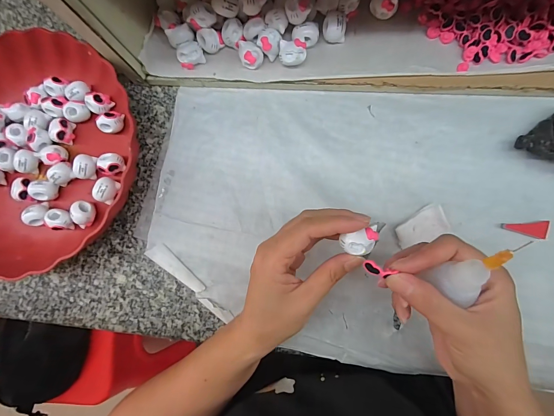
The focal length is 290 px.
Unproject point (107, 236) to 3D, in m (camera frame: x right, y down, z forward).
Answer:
(-0.180, 0.031, 0.313)

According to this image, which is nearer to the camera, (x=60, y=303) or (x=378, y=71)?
(x=378, y=71)

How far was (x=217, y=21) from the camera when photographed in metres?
0.288

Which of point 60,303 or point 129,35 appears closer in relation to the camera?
point 129,35

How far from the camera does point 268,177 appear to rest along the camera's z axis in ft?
0.954

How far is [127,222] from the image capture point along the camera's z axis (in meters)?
0.312

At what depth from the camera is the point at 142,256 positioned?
0.305m

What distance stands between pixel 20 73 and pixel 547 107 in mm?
540

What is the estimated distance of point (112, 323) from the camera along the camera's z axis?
302 mm

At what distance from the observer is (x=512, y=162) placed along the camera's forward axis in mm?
264

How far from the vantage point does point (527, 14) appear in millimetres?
251

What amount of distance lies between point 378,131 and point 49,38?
34.4 centimetres

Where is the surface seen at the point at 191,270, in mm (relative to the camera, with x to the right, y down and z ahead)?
(-85, 63, 293)

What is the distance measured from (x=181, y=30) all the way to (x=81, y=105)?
0.435 ft

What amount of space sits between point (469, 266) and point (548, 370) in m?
0.174

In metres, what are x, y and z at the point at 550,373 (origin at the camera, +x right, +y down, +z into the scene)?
(0.225, 0.137, 0.243)

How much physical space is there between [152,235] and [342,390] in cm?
22.7

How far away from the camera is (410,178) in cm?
27.6

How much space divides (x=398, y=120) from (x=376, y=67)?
53mm

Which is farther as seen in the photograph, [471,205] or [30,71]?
[30,71]

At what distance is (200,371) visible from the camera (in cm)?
24.6
